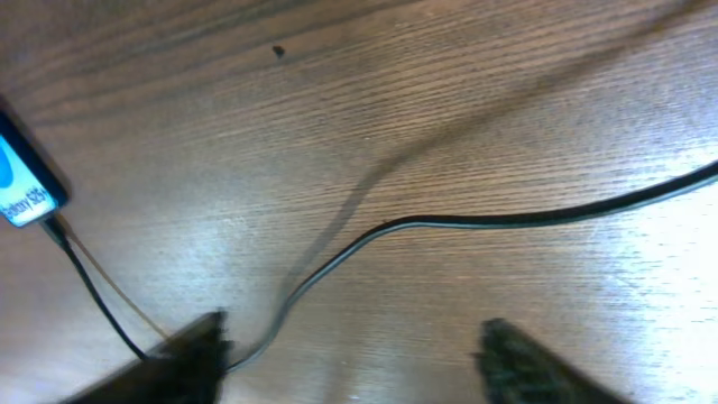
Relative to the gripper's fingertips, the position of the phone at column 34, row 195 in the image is higher.
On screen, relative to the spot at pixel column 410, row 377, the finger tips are higher.
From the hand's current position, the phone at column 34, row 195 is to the left.
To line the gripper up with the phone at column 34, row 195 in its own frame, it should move 21.5 centimetres to the left and 2.6 centimetres down.
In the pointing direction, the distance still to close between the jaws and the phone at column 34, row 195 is 14.7 centimetres.
